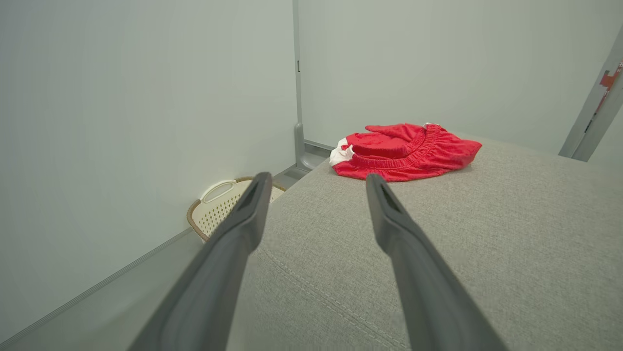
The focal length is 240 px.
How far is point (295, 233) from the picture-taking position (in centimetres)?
29.2

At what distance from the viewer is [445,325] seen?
5.1cm

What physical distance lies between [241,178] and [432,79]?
2.292ft

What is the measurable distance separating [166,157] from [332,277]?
49.0cm

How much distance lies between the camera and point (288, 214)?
31.8 centimetres

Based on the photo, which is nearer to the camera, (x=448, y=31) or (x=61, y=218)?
(x=61, y=218)

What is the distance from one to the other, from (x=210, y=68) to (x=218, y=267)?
0.608m

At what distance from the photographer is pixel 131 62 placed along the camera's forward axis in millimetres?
441

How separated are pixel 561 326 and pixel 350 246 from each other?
0.629 ft

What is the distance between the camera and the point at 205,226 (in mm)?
653

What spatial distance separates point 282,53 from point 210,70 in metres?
0.250

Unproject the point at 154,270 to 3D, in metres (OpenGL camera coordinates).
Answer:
(-0.392, -0.257, -0.580)

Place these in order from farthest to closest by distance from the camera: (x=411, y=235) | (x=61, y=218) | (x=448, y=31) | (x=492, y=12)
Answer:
(x=448, y=31) > (x=492, y=12) > (x=61, y=218) > (x=411, y=235)

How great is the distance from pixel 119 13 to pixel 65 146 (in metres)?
0.253

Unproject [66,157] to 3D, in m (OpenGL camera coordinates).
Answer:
(-0.438, 0.018, -0.405)

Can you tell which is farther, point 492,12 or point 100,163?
point 492,12

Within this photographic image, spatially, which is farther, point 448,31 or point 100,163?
point 448,31

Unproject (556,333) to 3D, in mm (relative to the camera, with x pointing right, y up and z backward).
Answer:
(204, -138, -182)

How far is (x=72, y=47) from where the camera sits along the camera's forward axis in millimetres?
368

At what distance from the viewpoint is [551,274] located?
0.219 m

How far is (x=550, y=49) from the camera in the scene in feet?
1.935

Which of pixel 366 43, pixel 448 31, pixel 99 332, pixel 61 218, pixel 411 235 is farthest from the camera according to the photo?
pixel 366 43

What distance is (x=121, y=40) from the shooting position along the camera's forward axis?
0.418 metres
